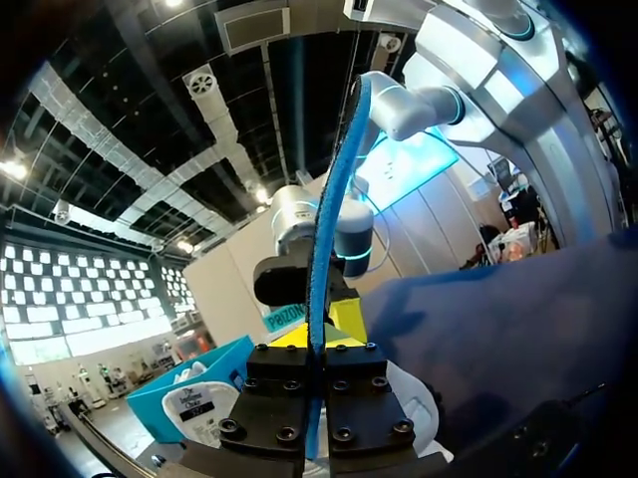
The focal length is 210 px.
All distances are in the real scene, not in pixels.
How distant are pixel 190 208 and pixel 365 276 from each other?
6.245 meters

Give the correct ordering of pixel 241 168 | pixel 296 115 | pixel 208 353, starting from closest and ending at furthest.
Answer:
1. pixel 208 353
2. pixel 296 115
3. pixel 241 168

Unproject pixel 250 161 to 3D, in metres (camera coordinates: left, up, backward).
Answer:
(2.038, 2.509, -5.872)

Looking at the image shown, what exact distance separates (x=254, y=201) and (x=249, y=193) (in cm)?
37.3

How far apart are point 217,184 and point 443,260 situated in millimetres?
6506

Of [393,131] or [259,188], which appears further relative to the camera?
[259,188]

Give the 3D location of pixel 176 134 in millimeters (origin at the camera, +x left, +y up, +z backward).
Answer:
(3651, 2835, -4032)

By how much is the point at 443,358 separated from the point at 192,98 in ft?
18.745

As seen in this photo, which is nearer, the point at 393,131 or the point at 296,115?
the point at 393,131

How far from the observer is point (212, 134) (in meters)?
4.612

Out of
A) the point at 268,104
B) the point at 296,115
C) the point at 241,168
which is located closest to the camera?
the point at 268,104

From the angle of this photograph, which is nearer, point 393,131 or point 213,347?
point 393,131

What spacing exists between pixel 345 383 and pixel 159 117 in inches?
235.81

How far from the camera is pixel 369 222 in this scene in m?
0.396

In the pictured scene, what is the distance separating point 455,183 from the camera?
242.2 centimetres

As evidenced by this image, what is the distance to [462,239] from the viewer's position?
88.30 inches

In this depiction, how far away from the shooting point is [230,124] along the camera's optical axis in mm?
4470

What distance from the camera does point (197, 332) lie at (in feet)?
10.803

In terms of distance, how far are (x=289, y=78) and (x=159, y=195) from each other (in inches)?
195.40

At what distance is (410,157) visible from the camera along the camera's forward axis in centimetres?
171.9

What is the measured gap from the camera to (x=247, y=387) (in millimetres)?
62

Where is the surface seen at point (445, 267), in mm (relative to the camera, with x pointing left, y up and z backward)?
(-1559, -287, -2230)

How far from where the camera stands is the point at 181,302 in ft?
20.718
